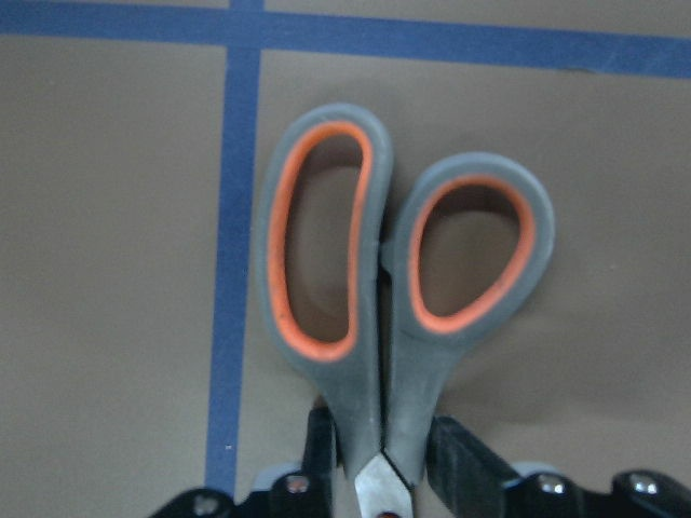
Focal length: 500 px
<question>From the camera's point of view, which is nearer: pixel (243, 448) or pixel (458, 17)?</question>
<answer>pixel (458, 17)</answer>
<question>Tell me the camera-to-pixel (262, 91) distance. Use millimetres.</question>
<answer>143</answer>
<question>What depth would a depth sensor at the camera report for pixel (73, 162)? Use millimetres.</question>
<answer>151</answer>
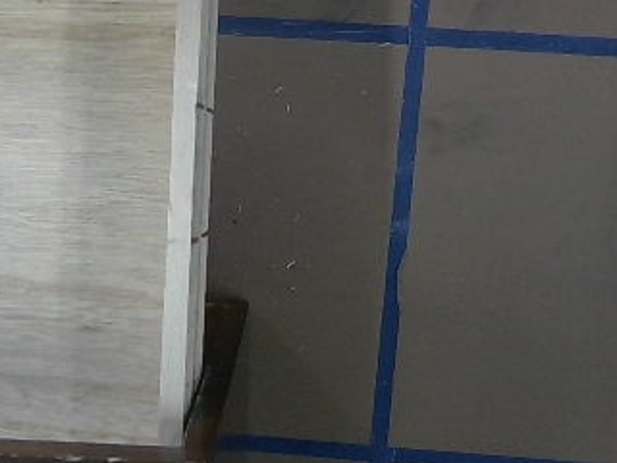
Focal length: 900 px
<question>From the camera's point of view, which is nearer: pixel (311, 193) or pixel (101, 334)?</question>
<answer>pixel (101, 334)</answer>
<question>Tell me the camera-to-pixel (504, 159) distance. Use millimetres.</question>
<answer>498</answer>
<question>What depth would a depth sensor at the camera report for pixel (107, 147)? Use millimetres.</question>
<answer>376</answer>
